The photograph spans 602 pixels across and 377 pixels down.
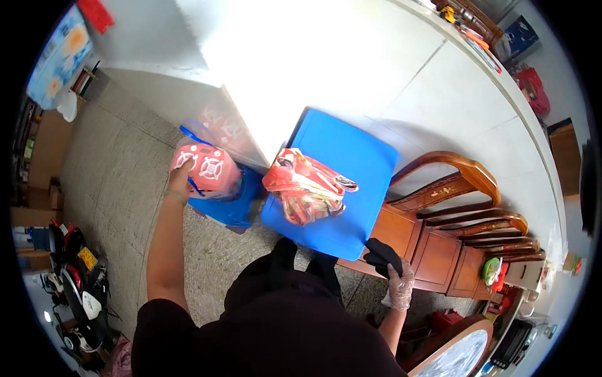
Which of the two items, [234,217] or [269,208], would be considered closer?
[269,208]

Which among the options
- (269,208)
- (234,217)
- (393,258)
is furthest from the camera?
(234,217)

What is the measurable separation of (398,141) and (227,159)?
1.840 feet

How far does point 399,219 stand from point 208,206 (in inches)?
36.39

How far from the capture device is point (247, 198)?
2.637 ft

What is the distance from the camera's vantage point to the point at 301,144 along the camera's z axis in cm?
64.1

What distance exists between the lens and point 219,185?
54.4cm

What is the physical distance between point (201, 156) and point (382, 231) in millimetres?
868

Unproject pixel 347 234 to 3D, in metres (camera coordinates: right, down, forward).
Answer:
(0.150, 0.155, 0.626)

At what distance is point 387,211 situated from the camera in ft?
2.989

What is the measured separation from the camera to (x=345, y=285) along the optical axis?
4.124ft

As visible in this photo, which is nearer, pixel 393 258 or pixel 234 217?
pixel 393 258

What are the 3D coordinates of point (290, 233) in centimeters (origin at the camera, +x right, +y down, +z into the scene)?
(-3.9, 14.6, 61.8)

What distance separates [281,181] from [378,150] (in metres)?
0.356

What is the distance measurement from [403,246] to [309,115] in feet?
2.624

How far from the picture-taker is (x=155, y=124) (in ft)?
4.253

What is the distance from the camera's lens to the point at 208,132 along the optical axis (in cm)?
54.2

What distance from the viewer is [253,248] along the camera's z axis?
50.22 inches

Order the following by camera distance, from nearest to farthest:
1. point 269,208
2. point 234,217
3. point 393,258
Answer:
point 393,258
point 269,208
point 234,217

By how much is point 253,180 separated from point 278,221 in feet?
0.874

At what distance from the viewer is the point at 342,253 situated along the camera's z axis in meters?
0.625

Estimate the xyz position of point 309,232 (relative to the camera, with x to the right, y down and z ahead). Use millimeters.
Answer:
(23, 143, 621)
